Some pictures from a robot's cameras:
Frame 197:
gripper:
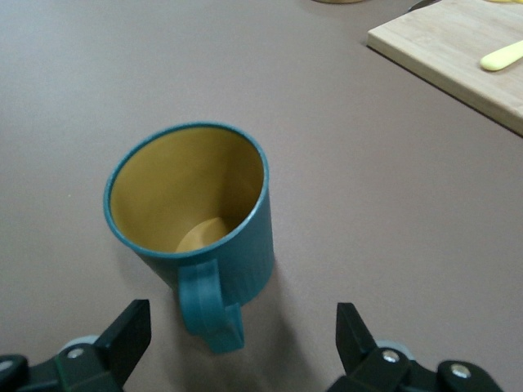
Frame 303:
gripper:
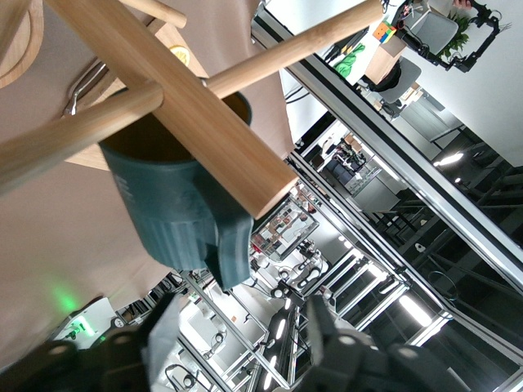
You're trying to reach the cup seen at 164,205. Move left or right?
left
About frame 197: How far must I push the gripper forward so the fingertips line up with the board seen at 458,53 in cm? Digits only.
18.5
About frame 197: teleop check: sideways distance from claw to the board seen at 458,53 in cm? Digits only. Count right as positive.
21.5
